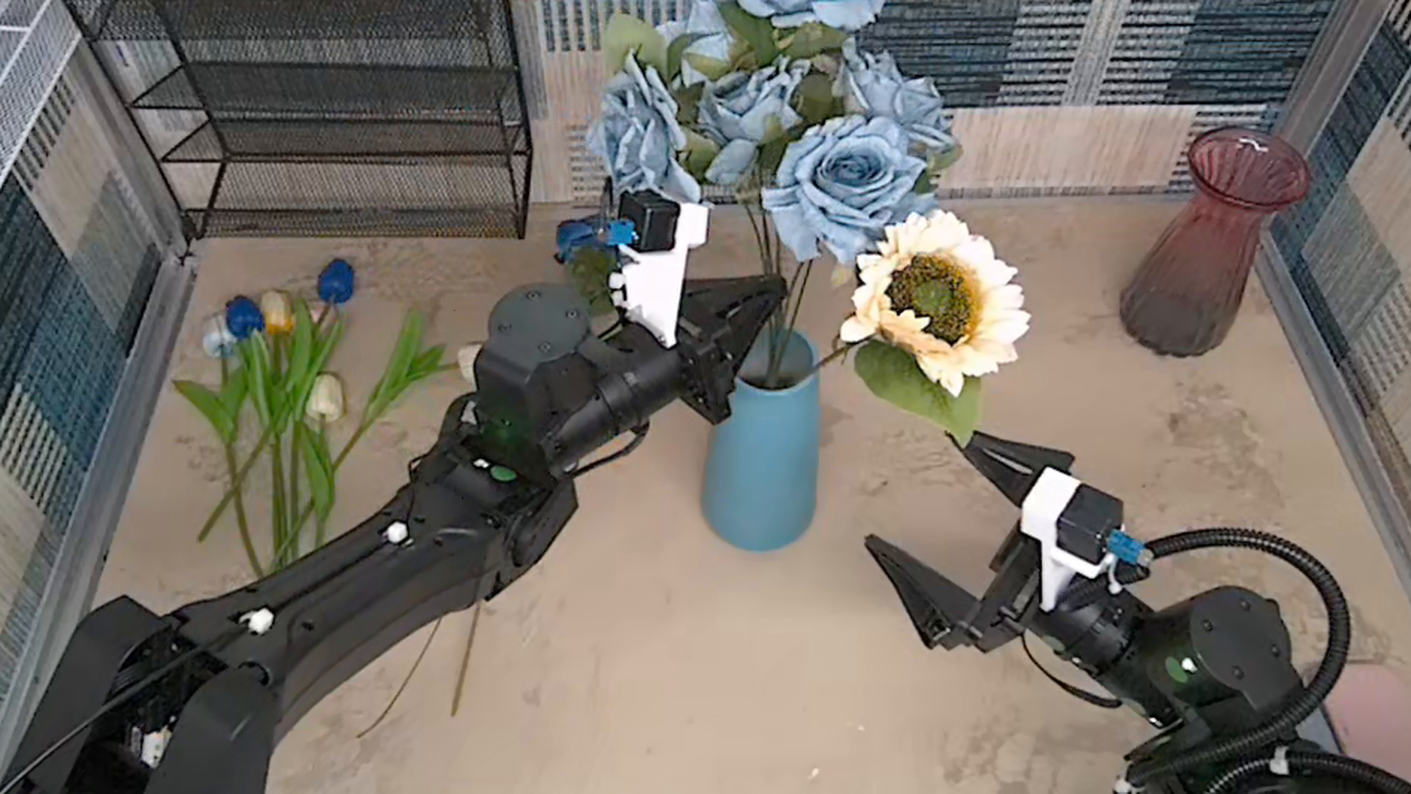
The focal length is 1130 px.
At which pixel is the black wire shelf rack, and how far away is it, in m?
(290, 69), 1.121 m
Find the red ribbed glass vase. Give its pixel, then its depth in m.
(1186, 299), 1.069 m
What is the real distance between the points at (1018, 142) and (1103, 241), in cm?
14.1
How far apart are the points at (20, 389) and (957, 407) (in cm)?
80.3
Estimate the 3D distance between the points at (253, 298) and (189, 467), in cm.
17.7
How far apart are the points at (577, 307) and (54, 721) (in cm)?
31.6
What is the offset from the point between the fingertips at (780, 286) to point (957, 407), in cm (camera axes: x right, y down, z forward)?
8.5, 7.2, -14.2
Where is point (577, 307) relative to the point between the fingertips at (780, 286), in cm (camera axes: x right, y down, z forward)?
-12.7, 1.6, -13.4
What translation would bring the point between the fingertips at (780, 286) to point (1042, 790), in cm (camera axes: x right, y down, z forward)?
20.3, 37.6, 7.7
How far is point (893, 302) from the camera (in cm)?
61.3
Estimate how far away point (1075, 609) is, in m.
0.67
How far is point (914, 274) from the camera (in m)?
0.62
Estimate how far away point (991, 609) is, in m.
0.67
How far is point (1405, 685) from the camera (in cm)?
89.1
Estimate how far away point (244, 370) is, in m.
1.07
